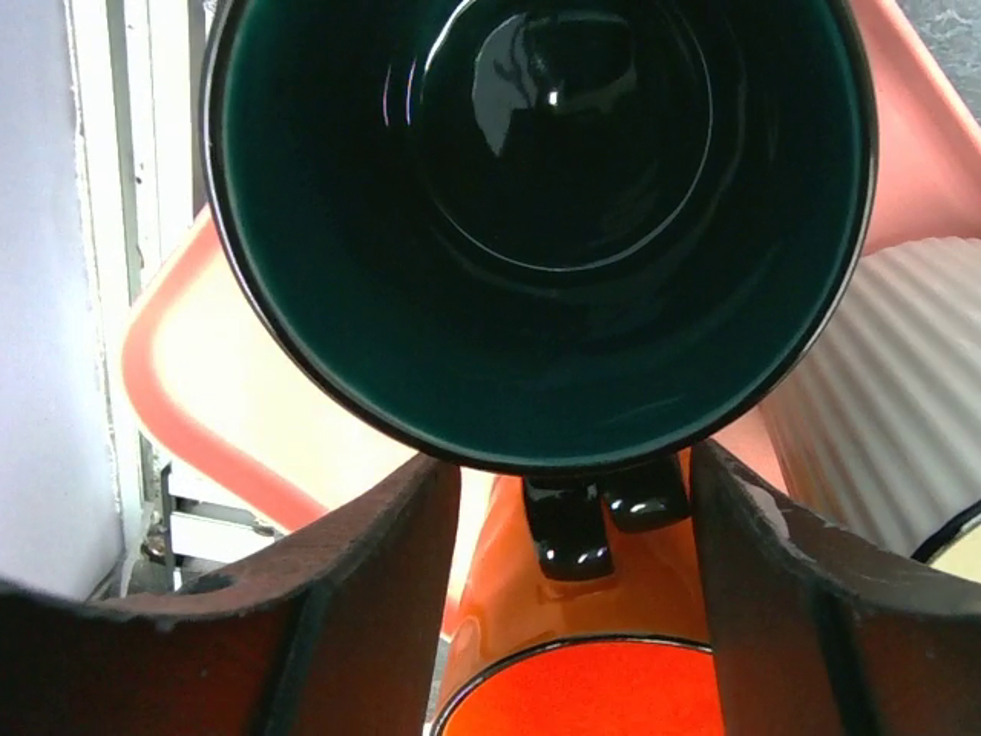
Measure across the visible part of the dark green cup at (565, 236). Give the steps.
Actual size ≈ 9.4 cm
Edges: (223, 236), (862, 236)
Size in pixels = 862 − 223 = 639 px
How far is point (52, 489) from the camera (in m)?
0.244
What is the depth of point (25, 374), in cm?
21.8
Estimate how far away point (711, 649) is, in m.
0.124
